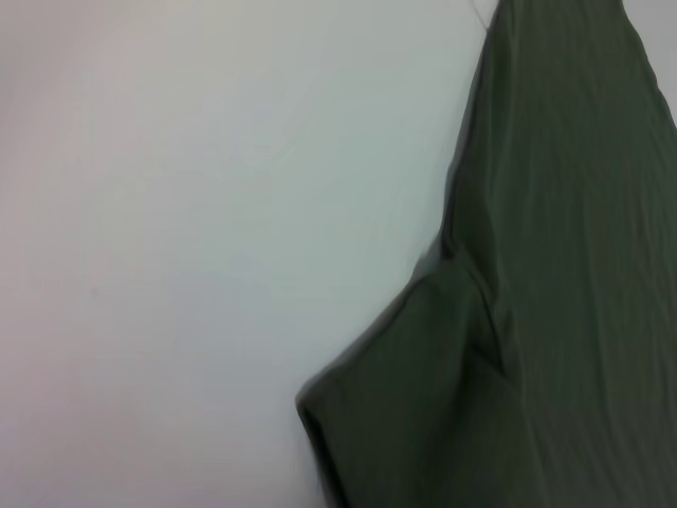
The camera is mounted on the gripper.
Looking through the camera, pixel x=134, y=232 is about 15.1 cm away.
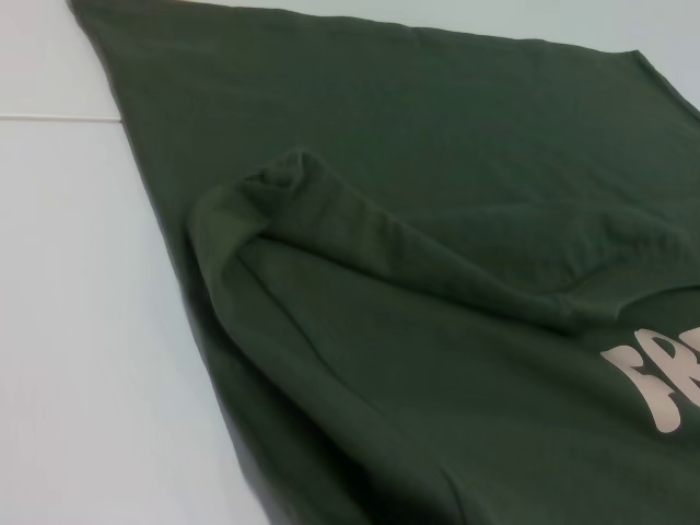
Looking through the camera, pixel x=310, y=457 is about 23.1 cm away.
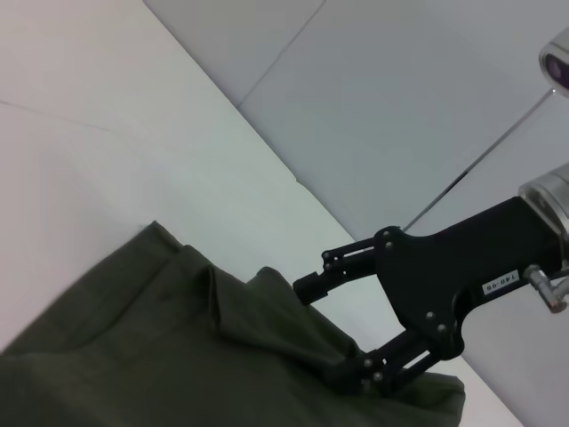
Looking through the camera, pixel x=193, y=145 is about 65.0 cm away.
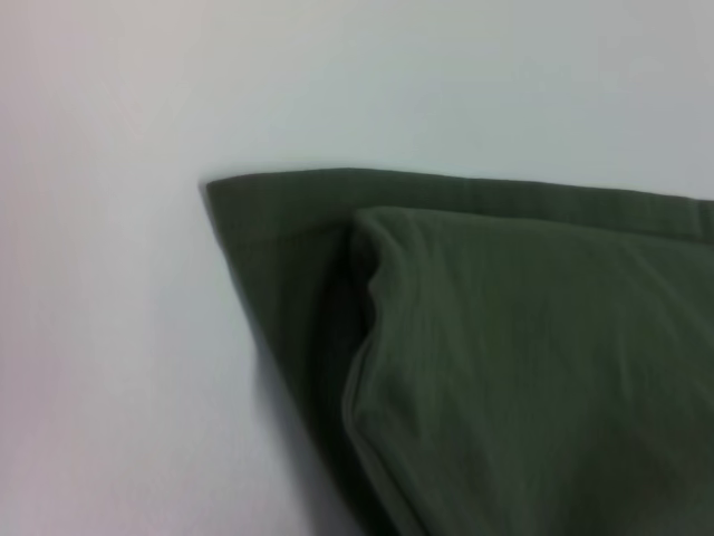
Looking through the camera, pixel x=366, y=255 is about 21.4 cm away.
